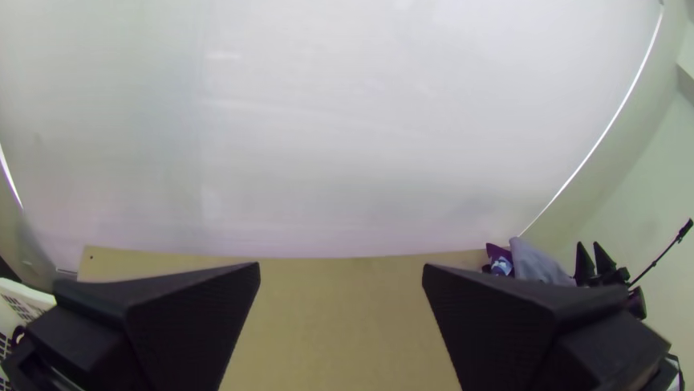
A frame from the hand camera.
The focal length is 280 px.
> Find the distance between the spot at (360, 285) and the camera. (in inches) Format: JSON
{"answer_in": 21.3}
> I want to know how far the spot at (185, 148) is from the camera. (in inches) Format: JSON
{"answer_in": 17.1}
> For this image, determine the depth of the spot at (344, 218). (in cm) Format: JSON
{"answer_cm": 67.9}
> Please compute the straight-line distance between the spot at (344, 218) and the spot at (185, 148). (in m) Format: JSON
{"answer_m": 0.402}
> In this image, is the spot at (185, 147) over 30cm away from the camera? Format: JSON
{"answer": true}
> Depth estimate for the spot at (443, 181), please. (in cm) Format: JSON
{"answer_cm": 67.8}
